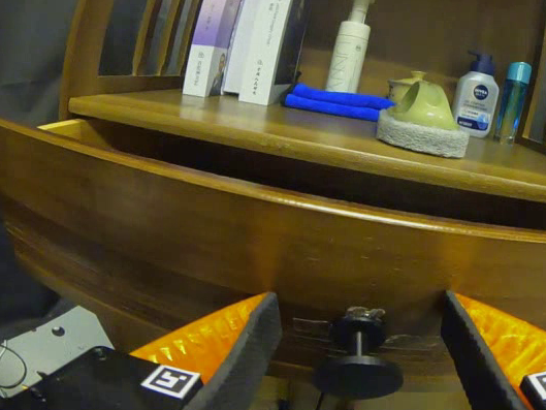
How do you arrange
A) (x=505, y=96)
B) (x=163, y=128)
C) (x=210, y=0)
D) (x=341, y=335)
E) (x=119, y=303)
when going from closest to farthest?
(x=341, y=335) < (x=119, y=303) < (x=163, y=128) < (x=210, y=0) < (x=505, y=96)

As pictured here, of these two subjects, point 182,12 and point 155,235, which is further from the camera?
point 182,12

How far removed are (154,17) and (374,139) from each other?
27.8 centimetres

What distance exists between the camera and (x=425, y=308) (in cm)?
13.4

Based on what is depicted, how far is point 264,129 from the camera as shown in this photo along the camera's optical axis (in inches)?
8.87

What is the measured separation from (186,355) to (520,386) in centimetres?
10.1

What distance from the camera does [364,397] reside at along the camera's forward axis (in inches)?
4.78

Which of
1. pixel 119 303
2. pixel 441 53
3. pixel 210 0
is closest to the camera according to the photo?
pixel 119 303

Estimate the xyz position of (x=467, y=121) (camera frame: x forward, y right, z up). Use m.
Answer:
(0.397, 0.264, 0.131)

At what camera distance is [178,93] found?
35.4 centimetres

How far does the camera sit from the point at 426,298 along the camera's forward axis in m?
0.132

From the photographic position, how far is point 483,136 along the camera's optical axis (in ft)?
1.321

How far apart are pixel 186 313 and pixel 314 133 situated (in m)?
0.160

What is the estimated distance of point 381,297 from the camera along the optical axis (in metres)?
0.137

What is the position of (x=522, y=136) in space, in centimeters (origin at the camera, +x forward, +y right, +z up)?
(43.1, 40.1, 12.2)

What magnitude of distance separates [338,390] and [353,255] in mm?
69

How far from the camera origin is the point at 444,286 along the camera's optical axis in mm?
128

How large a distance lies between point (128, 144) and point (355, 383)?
264mm

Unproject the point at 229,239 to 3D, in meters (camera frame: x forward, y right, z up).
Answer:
(0.143, -0.019, -0.017)

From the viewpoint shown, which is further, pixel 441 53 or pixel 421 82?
pixel 441 53

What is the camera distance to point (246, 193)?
133 mm

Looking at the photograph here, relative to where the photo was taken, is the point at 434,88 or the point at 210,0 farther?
the point at 210,0

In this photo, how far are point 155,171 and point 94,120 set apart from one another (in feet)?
0.511
